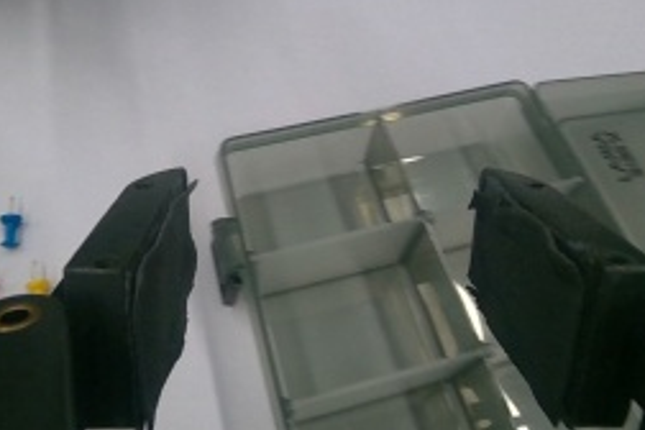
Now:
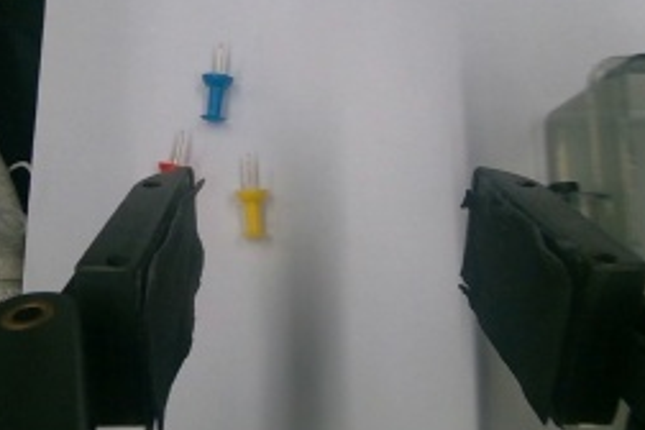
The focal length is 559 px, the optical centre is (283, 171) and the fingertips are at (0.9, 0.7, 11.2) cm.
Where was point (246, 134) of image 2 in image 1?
[34, 250]
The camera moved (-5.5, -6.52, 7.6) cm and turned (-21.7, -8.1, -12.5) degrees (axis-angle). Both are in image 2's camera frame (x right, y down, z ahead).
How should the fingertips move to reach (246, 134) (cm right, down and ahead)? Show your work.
Match in image 1: (34, 250)
Lens distortion: small
Without the rotation = (34, 250) rotated by (21.7, 8.1, 12.5) degrees = (129, -9)
Shift in y = -9 - 134 = -143 px
Pixels from centre = -9 - 171 = -180 px
Depth = (focal length × move down - pixels from centre × move ahead) / shift = (559 × (-6.52) - (-180) × 7.6) / (-143) = (-3644.68 - (-1368)) / (-143) = -2276.68 / (-143) = 15.9 cm
Right of the camera = (x - centre x) × depth / focal length = (246 - 283) × 15.9 / 559 = -1.1 cm
Down from the camera = (y - centre y) × depth / focal length = (134 - 171) × 15.9 / 559 = -1.1 cm
From the fingertips = (right, down, depth) - fingertips = (-1.1, -1.1, 15.9) - (0.9, 0.7, 11.2) = (-2.0, -1.8, 4.7) cm
If I closed now, would that point be between the fingertips? no
